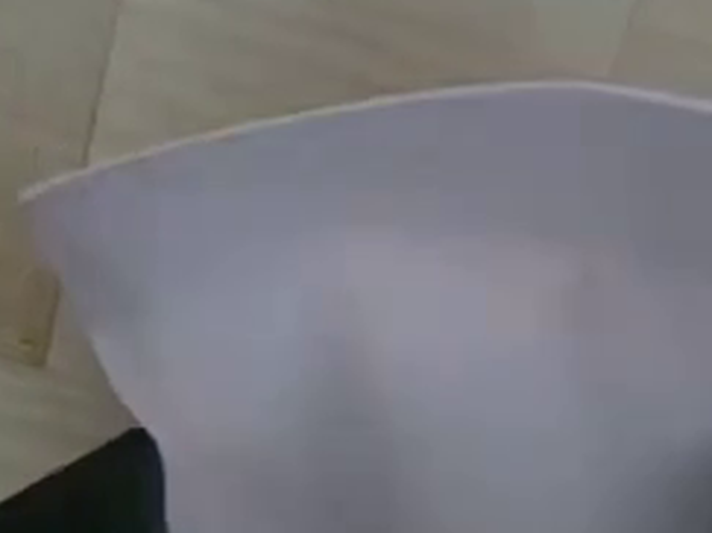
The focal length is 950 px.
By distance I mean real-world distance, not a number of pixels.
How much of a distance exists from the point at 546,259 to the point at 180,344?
39 millimetres

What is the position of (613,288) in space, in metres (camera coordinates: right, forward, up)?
(0.027, 0.098, -0.002)

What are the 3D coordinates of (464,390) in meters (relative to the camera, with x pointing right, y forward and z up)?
(0.011, 0.099, -0.013)

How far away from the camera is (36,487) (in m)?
0.085

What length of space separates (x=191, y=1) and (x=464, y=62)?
0.089ft

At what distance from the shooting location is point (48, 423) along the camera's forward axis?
0.336ft

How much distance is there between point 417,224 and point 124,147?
0.100ft

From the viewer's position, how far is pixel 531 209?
96 mm

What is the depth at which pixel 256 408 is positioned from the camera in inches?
4.00

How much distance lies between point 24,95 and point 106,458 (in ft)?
0.122

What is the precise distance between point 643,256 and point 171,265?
0.159 ft

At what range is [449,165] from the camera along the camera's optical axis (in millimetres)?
95

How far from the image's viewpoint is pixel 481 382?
0.099 m

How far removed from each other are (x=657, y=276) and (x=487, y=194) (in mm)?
20

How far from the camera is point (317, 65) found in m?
0.094

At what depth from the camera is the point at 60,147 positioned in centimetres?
9.6

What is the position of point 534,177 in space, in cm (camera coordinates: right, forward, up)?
(1.8, 9.5, 0.9)

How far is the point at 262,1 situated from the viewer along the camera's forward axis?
0.093 meters
